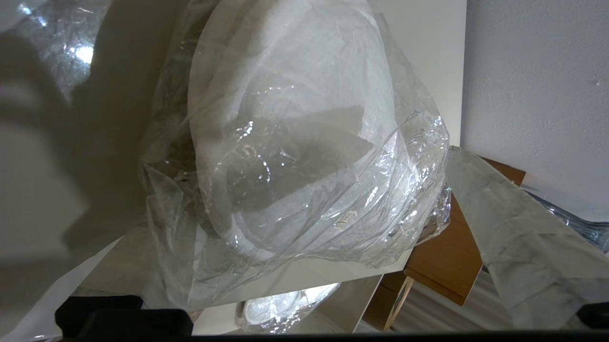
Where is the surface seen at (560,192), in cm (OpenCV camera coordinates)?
(60.4, 4.0, 73.1)

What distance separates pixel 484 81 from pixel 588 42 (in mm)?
147

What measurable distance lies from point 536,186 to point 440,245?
11.33 inches

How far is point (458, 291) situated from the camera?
70.9cm

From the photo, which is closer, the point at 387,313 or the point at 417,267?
the point at 417,267

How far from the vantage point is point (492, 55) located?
40.2 centimetres

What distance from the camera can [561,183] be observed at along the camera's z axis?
26.57 inches

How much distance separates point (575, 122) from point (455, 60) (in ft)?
0.754

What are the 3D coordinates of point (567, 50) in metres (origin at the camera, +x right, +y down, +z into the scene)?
(0.288, -0.138, 0.338)

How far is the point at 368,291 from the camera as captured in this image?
0.900 m

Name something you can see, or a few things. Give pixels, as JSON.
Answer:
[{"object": "slippers", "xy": [290, 119]}]

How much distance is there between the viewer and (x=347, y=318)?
920mm

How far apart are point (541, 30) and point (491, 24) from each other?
49 millimetres

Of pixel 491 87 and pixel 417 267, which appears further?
pixel 417 267

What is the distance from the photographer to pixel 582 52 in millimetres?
332

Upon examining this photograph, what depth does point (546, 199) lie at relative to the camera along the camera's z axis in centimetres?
81.4

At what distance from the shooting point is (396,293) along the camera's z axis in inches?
47.40
